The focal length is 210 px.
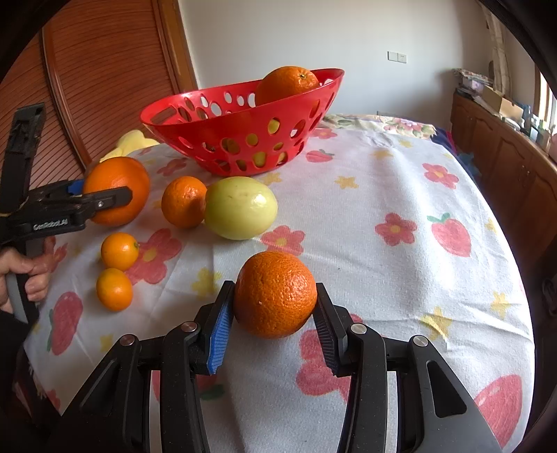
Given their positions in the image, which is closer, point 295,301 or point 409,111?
point 295,301

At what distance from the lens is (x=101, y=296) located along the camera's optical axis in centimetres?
11.6

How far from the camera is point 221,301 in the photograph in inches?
3.67

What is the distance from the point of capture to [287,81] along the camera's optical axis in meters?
0.183

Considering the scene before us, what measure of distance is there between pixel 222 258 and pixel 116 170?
0.146 meters

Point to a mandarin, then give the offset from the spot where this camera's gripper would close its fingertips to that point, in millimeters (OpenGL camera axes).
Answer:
(183,201), offset (-73, 59, -32)

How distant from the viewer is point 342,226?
164 mm

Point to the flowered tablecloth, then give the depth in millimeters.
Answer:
(383, 195), 183 millimeters

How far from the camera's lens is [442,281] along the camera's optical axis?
11.4cm

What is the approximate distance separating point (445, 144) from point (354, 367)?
1234mm

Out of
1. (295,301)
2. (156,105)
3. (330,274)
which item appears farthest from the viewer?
(156,105)

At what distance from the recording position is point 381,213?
16.8cm

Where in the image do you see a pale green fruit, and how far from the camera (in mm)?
[240,213], 140 mm

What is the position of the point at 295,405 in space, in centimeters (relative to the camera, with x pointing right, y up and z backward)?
(1.1, -9.0, -8.2)

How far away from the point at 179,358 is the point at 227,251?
4.26 inches

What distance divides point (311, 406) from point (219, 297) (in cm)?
7.5

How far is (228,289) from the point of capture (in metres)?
0.106

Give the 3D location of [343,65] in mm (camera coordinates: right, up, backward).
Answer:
(591, 1398, -1350)

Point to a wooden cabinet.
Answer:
(505,157)

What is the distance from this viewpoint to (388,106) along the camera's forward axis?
1.481m

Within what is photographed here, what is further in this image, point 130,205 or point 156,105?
point 156,105
